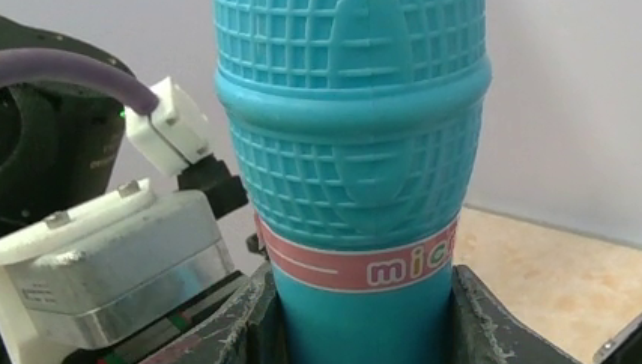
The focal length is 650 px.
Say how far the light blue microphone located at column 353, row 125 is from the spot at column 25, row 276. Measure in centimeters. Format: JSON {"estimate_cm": 11.2}
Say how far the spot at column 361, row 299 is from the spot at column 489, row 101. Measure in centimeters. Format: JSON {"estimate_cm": 73.8}
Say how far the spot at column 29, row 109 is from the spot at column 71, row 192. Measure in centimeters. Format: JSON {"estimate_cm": 3.3}
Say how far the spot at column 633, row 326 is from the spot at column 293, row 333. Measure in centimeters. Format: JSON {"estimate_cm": 50.6}
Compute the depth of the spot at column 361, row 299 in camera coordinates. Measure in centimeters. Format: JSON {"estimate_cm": 11.1}
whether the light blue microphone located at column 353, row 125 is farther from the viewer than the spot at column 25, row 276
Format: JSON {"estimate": false}
